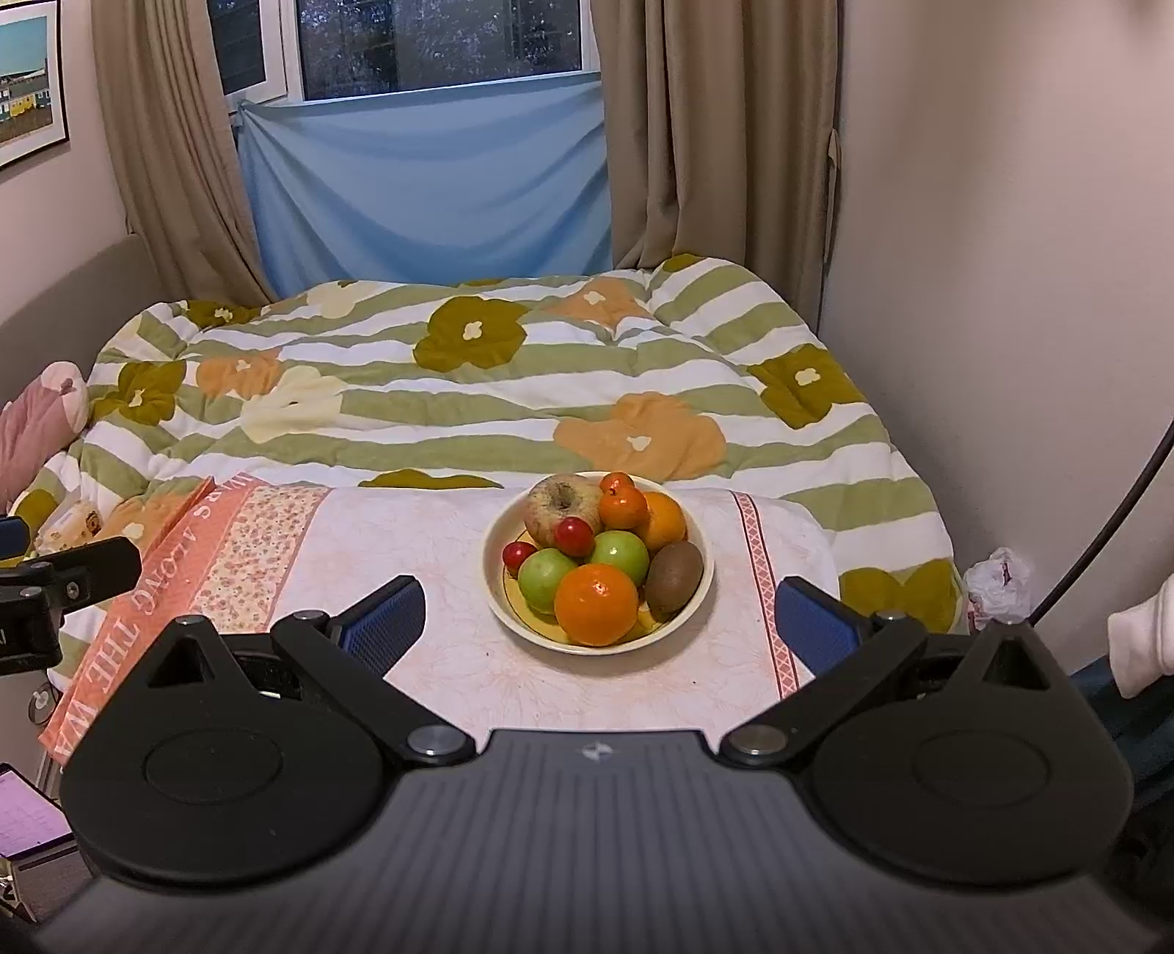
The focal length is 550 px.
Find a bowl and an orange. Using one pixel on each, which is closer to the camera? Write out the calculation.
Bowl: pixel (507, 528), depth ~ 49.6 cm
Orange: pixel (596, 604), depth ~ 37.4 cm
Compare the depths: 37.4 < 49.6
Closer to the camera: orange
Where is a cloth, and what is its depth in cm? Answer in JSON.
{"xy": [719, 97], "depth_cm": 110.9}
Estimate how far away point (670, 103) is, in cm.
109.3
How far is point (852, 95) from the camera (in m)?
1.08
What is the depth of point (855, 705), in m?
0.06
